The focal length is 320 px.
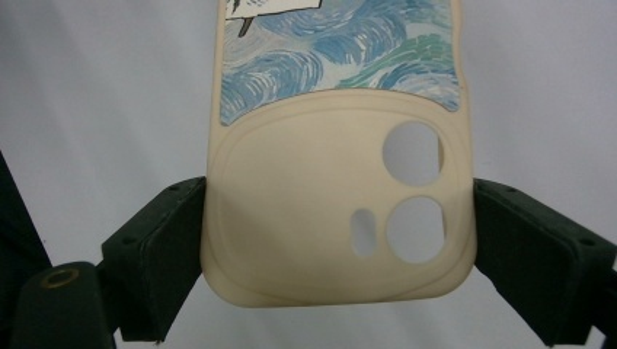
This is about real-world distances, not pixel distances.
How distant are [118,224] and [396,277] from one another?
0.18 meters

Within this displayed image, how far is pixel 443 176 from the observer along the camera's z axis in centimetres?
7.9

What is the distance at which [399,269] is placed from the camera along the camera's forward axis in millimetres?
79

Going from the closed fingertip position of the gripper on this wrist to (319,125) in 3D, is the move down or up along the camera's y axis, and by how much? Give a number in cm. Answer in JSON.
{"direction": "up", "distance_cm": 1.9}

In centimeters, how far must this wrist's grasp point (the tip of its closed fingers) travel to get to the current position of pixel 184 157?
12.2

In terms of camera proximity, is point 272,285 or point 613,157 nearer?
point 272,285

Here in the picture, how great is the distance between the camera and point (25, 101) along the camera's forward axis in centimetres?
20.8

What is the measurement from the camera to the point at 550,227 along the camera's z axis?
63 mm

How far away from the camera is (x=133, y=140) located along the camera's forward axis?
0.657ft

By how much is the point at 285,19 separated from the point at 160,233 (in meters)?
0.07

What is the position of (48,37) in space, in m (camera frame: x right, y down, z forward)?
(-0.177, -0.094, 0.215)

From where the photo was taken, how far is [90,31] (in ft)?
0.70

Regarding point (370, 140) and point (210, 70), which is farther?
point (210, 70)

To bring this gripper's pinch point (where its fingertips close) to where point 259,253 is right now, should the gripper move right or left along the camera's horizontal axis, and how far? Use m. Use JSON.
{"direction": "left", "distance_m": 0.021}

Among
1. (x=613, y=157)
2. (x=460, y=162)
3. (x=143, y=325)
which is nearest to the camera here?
(x=143, y=325)

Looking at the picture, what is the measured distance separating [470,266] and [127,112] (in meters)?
0.21

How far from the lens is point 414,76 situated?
0.08 meters

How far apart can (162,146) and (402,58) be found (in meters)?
0.17

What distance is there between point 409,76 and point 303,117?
0.03 meters

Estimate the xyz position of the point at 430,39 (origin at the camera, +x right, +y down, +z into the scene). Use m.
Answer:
(0.033, -0.036, 0.084)

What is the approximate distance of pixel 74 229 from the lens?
7.59 inches

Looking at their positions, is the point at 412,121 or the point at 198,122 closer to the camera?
the point at 412,121

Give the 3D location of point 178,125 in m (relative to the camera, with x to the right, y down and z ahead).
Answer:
(-0.082, -0.031, 0.200)

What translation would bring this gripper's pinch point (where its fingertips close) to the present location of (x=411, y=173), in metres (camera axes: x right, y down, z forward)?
(0.053, -0.007, 0.077)

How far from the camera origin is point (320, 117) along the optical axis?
0.273ft

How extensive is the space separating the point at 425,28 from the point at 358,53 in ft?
0.06

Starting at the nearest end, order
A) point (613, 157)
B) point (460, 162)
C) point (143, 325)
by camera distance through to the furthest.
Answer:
point (143, 325) → point (460, 162) → point (613, 157)
